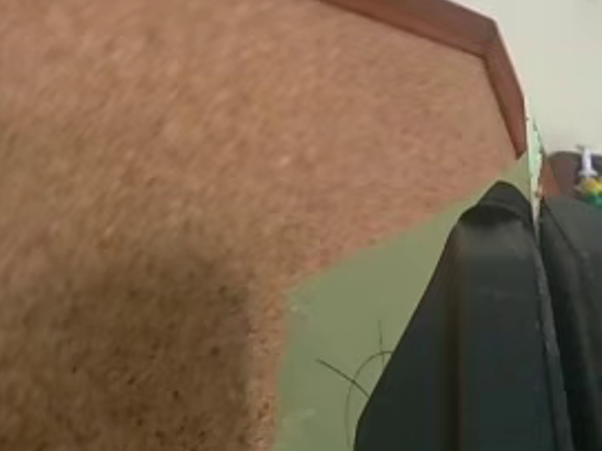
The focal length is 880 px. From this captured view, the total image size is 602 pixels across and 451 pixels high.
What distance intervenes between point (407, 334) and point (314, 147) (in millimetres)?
130

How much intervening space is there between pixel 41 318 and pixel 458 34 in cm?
18.5

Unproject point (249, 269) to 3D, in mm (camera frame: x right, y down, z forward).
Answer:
(-9, 8, 170)

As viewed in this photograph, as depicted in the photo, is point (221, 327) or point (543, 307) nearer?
point (543, 307)

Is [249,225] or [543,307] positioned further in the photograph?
[249,225]

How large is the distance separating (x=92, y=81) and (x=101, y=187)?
2.1 cm

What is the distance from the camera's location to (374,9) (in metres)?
0.245

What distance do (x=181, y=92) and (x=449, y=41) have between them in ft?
0.416

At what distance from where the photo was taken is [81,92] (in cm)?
15.7

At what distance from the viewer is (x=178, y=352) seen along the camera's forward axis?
0.150 m

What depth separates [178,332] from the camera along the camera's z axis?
0.152 m

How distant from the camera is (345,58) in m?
0.225

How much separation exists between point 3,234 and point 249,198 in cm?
5.3

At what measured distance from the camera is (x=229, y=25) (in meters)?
0.195

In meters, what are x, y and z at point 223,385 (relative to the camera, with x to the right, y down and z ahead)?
(-0.012, 0.027, 0.153)

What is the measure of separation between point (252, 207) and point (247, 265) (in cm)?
1.3

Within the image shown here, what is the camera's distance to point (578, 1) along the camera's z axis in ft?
1.496

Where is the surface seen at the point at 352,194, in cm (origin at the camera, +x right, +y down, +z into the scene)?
(1.2, -0.7, 20.3)

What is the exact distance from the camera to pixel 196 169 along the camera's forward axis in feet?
0.558

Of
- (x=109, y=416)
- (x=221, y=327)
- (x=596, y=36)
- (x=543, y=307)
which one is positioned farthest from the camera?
(x=596, y=36)

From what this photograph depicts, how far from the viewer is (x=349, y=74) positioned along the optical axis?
224 millimetres

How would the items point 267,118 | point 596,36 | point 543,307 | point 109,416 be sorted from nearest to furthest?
point 543,307 → point 109,416 → point 267,118 → point 596,36

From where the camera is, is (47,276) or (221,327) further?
(221,327)
